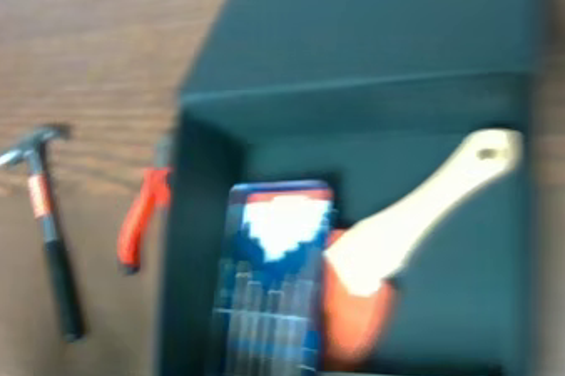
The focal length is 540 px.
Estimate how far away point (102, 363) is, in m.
0.408
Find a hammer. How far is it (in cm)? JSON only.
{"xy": [29, 149], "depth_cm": 45.2}
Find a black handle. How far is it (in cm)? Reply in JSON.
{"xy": [66, 298], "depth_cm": 41.7}
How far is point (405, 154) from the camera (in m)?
0.347
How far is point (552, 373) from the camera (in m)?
0.302
